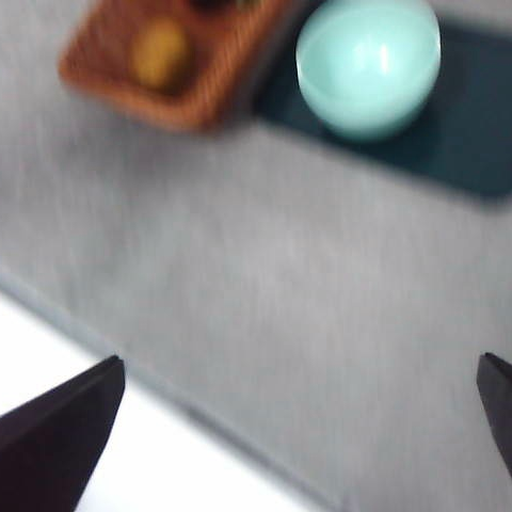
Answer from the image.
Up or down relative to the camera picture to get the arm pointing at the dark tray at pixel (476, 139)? up
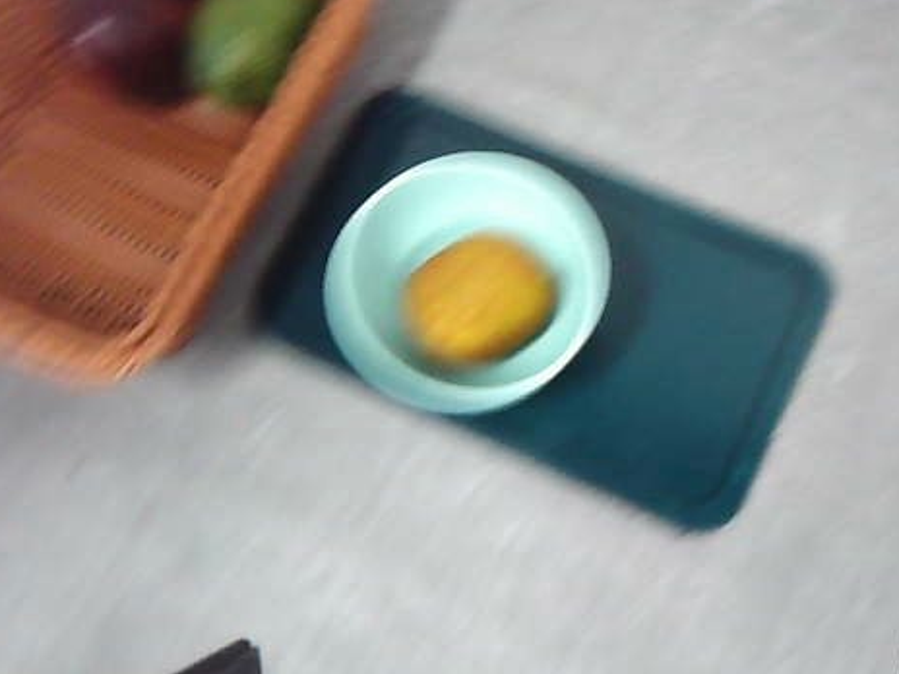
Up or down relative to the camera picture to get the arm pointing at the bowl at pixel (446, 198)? up
